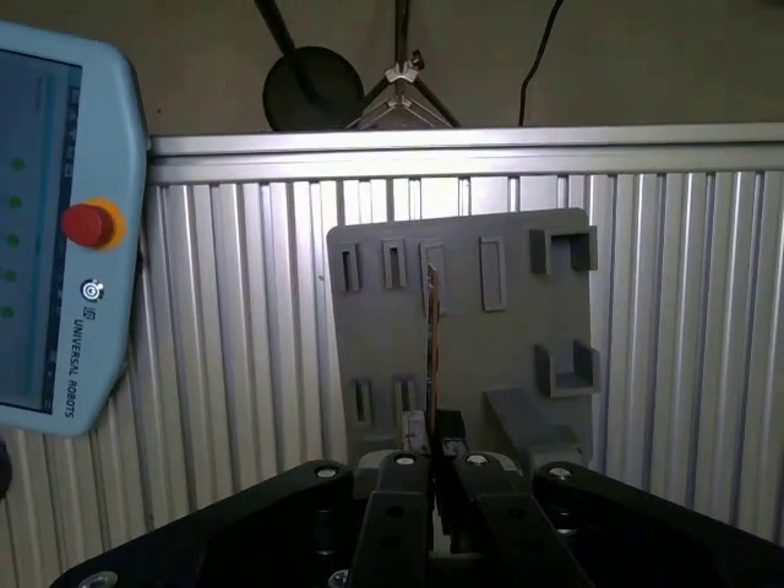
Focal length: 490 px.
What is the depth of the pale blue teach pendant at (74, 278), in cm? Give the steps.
Actual size ~ 29.2 cm
Endpoints: (74, 37), (74, 436)
Apparent size = 436 - 37 = 399 px
Depth = focal length * actual size / apparent size = 490 * 29.2 / 399 = 35.9 cm
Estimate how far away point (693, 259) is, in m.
0.393
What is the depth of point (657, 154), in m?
0.382
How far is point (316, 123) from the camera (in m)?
1.096
